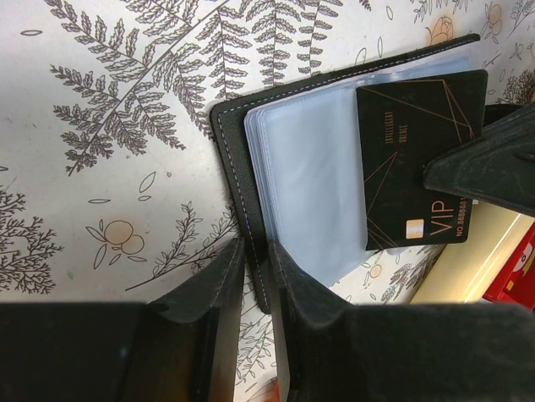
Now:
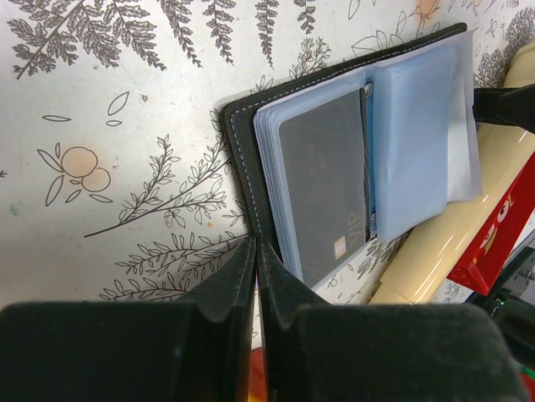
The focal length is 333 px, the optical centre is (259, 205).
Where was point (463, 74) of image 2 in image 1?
hidden
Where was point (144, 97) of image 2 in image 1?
[168, 174]
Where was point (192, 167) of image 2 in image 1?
[213, 225]
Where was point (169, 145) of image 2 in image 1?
[192, 209]
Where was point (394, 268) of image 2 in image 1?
[419, 296]
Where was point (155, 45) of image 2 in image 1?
[175, 130]
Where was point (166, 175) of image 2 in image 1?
[191, 234]
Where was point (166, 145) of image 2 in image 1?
[189, 210]
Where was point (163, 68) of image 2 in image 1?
[183, 147]
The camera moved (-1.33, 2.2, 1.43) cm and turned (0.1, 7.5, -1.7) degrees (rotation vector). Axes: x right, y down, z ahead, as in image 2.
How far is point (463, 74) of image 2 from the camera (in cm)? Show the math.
Same point in image 1: hidden, so can't triangulate
Depth: about 18.1 cm
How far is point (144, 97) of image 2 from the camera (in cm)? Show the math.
Same point in image 1: (168, 174)
Lens distortion: small
Corrected for the turn = (168, 174) rotated by (-0.1, -7.5, 1.7) degrees = (120, 170)
Shift in y = 170 - 97 = 73 px
Pixels from centre = 170 - 205 = -35 px
Depth = (focal length * move down - pixels from centre * move ahead) / shift = (333 * 2.2 - (-35) * 1.43) / 73 = (732.6 - (-50.05)) / 73 = 782.65 / 73 = 10.7 cm
